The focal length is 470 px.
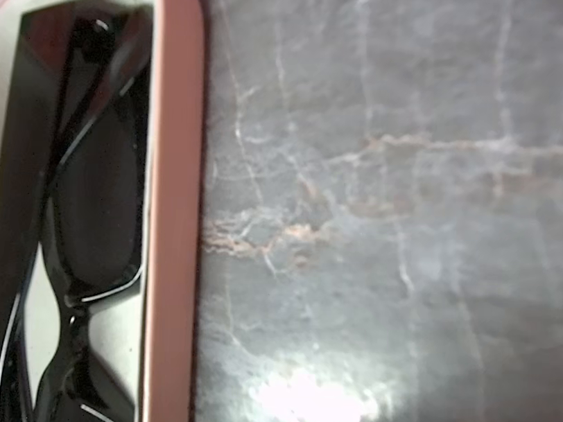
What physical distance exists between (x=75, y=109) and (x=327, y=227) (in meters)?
0.067

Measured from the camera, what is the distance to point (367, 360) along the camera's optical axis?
8.3cm

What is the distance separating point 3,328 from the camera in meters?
0.115

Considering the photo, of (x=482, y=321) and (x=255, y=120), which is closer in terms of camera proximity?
(x=482, y=321)

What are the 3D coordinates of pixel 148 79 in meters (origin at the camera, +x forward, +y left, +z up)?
(0.099, 0.029, 0.026)

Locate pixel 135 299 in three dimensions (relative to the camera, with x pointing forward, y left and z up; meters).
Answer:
(0.109, 0.036, -0.020)

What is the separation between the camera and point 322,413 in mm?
87

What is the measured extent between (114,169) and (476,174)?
75 millimetres

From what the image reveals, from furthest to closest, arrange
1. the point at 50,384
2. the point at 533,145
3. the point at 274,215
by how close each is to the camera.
the point at 50,384
the point at 274,215
the point at 533,145

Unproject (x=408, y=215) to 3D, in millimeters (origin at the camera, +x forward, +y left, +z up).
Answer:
(80, -20, -1)

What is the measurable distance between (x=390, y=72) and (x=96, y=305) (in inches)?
3.37

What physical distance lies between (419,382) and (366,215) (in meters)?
0.027

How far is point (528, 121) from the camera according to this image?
2.85 inches

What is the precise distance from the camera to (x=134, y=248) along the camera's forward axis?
0.104m

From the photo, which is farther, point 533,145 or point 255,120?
point 255,120

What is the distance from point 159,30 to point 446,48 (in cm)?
5.0

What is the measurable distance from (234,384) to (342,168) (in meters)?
0.047

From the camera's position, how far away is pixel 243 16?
97 millimetres

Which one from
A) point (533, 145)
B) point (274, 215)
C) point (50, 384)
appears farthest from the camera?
point (50, 384)

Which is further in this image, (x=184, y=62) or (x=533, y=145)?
(x=184, y=62)

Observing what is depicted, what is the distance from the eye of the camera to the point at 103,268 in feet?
0.361

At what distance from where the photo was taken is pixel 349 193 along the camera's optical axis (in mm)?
85

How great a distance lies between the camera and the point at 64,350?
4.49 inches
